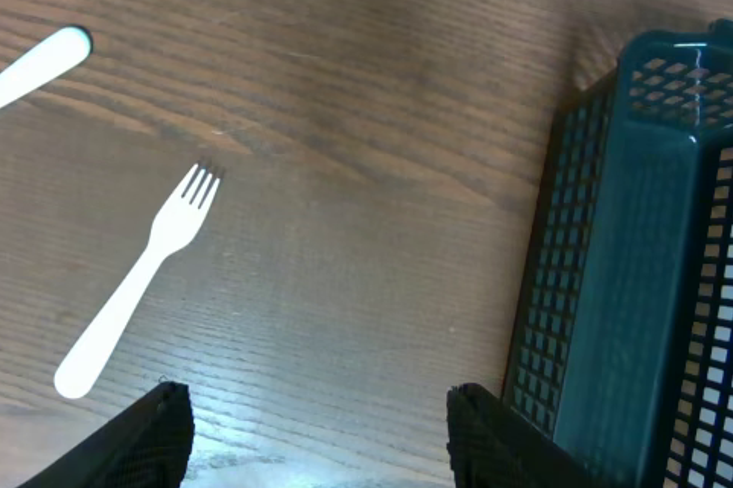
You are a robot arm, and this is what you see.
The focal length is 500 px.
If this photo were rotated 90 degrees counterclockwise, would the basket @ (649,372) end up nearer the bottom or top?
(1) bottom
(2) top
(2)
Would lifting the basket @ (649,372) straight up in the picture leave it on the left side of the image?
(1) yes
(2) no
(2)
